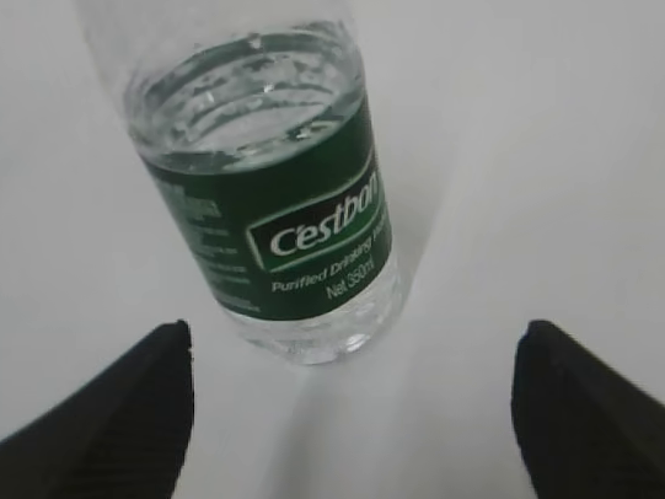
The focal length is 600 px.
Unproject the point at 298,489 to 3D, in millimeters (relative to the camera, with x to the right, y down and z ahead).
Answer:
(-9, 65, 168)

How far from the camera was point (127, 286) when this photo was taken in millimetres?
238

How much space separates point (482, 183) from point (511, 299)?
0.06 meters

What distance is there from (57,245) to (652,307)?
231 millimetres

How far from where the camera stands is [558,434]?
0.323 ft

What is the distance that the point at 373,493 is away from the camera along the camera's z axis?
163 mm

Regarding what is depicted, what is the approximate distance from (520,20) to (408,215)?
15.5cm

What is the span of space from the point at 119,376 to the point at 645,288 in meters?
0.16

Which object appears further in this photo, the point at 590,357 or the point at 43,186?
the point at 43,186

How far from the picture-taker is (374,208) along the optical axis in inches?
6.33

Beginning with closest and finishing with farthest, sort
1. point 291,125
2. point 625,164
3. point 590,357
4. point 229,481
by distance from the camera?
point 590,357, point 291,125, point 229,481, point 625,164

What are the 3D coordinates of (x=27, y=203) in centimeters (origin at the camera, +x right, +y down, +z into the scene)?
(-14.4, -2.2, 29.3)

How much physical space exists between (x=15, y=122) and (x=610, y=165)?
0.32 meters

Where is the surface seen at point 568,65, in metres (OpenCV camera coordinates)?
(0.111, -0.086, 0.276)

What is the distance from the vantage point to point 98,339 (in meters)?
0.22

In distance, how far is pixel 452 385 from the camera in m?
0.18

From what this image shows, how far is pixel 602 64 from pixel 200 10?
263mm

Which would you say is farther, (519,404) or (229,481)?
(229,481)

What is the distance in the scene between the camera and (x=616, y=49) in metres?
0.28

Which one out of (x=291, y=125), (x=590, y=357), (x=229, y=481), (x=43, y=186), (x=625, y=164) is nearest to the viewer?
(x=590, y=357)

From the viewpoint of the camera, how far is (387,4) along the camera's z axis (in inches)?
14.12

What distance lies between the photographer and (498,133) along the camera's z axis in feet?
0.83

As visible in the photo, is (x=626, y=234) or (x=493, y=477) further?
(x=626, y=234)
